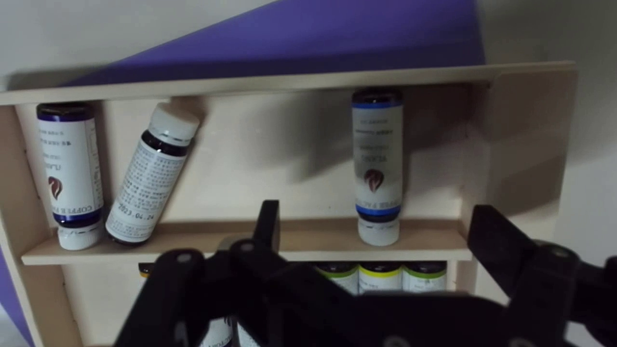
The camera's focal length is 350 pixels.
please estimate depth for the tray @ (270,159) 19.3 cm.
Need depth of pixel (280,32) from the camera. 17.7 cm.
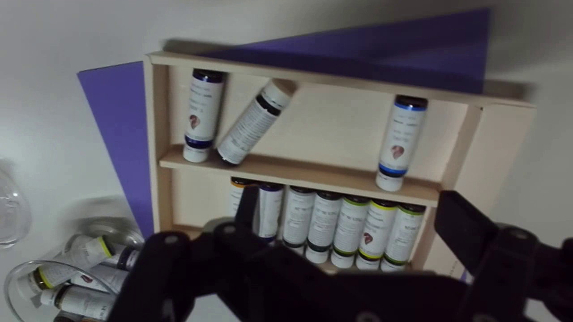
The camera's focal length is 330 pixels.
please estimate depth for the tray @ (497,143) 24.5 cm.
Need depth of pixel (297,21) from the camera. 24.8 cm.
